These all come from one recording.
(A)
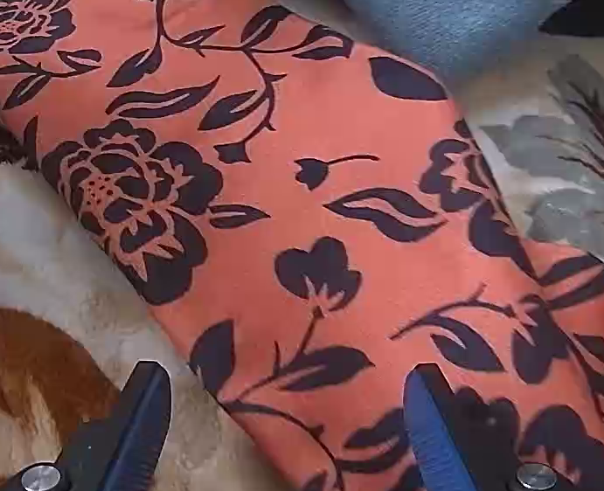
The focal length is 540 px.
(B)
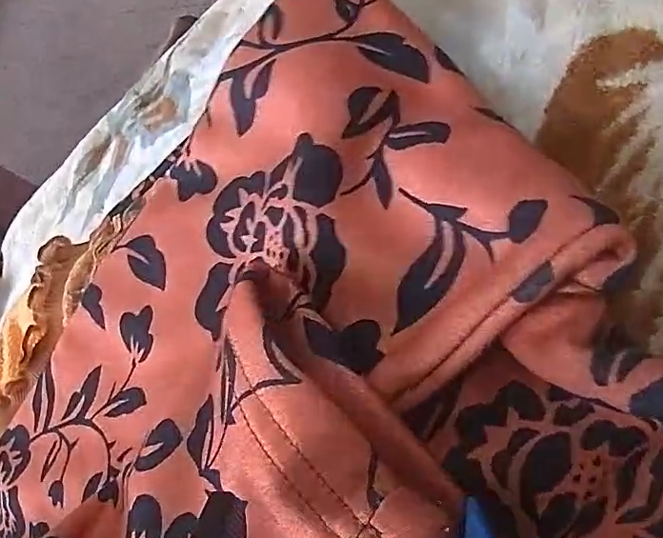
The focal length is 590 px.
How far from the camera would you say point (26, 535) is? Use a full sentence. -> Looking through the camera, point (26, 535) is about 22.1 cm away.
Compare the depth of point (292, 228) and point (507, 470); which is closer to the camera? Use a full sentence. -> Of point (292, 228) and point (507, 470), the shallower in depth is point (507, 470).
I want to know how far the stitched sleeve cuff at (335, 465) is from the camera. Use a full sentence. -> Seen from the camera, the stitched sleeve cuff at (335, 465) lies at a depth of 11.2 cm.
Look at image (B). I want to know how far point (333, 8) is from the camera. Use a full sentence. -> Measured from the camera, point (333, 8) is 20.4 cm away.
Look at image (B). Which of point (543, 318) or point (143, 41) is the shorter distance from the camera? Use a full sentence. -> Of point (543, 318) and point (143, 41), nearest the camera position is point (543, 318).
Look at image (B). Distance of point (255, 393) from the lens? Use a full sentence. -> As far as I can tell, point (255, 393) is 12.6 cm from the camera.
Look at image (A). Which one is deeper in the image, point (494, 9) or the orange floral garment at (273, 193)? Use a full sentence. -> When the orange floral garment at (273, 193) and point (494, 9) are compared by camera distance, the farther is point (494, 9).
